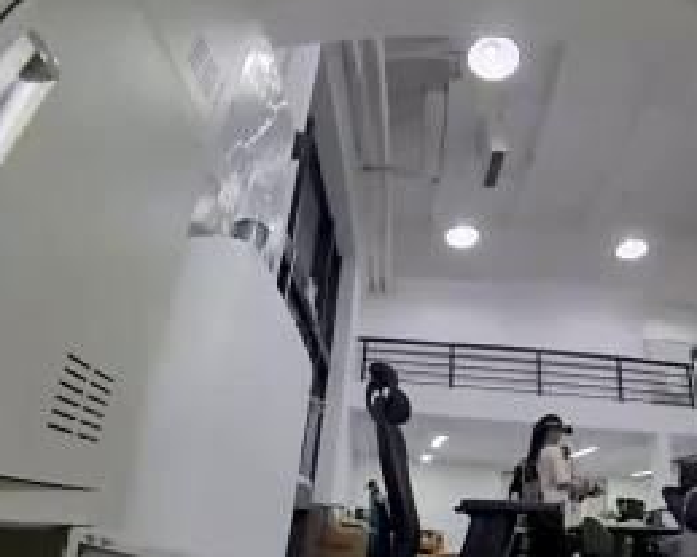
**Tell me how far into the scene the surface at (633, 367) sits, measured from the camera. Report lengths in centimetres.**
589.8

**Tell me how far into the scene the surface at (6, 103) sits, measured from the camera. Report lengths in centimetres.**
19.5

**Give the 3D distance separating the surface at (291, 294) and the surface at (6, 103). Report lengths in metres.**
3.625

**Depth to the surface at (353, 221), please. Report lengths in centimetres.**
583.9

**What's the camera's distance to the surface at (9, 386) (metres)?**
0.191

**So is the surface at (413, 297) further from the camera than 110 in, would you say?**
Yes.

